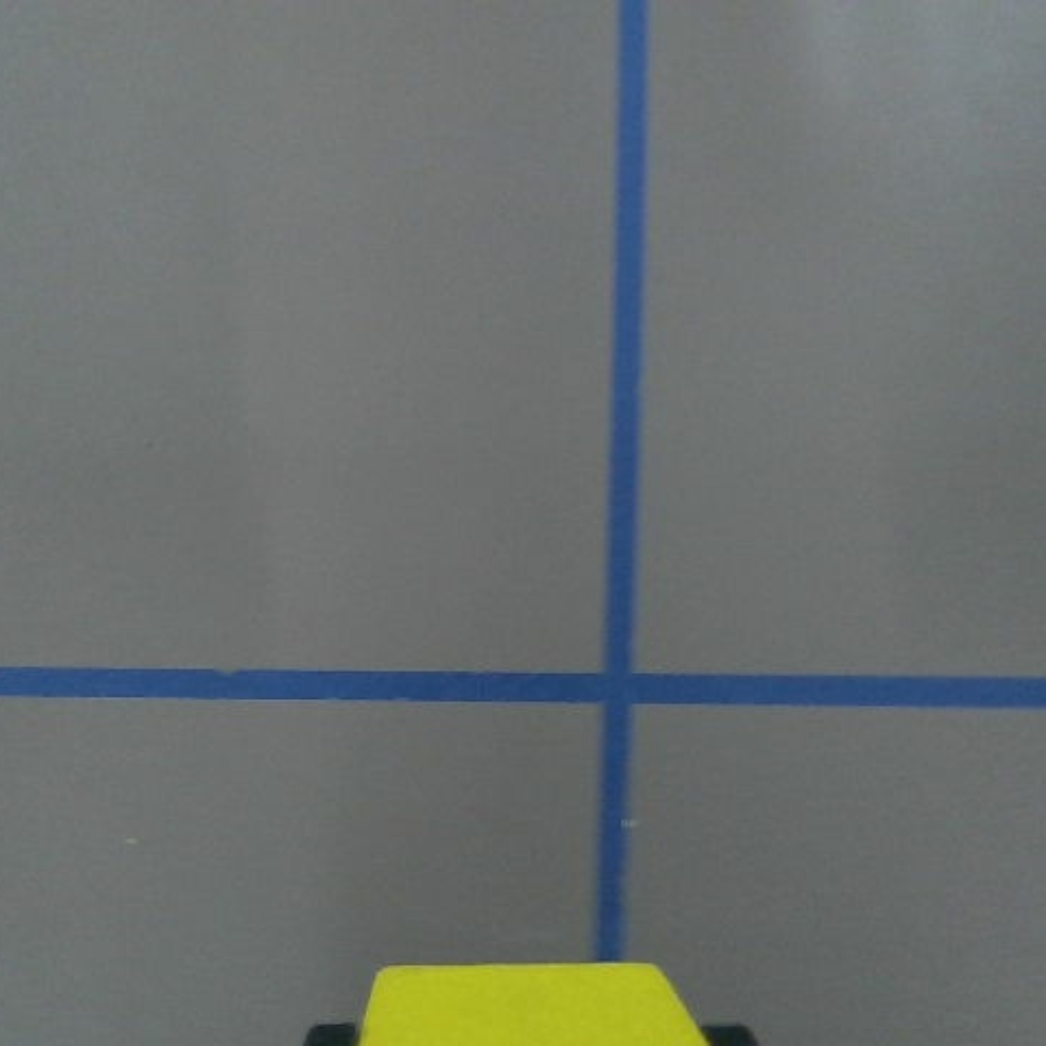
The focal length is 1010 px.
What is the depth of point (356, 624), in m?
0.362
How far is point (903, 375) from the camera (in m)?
0.357
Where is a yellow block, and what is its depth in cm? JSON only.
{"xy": [567, 1003], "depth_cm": 15.5}
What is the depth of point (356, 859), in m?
0.359
